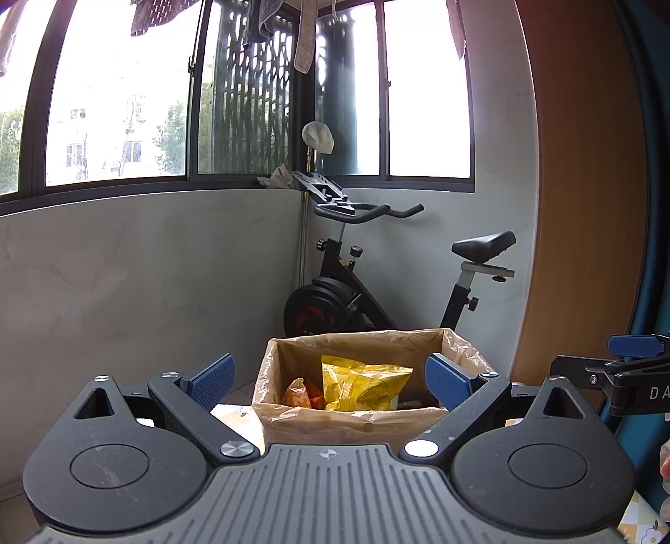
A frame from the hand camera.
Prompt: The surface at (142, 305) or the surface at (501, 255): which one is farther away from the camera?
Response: The surface at (501, 255).

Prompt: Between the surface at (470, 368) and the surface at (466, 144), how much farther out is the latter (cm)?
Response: ~89.7 centimeters.

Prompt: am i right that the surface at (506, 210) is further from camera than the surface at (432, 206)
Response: No.

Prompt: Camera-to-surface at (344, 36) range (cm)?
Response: ~151.1 centimeters.

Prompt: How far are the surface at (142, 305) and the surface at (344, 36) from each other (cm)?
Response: ~186.8 centimeters.

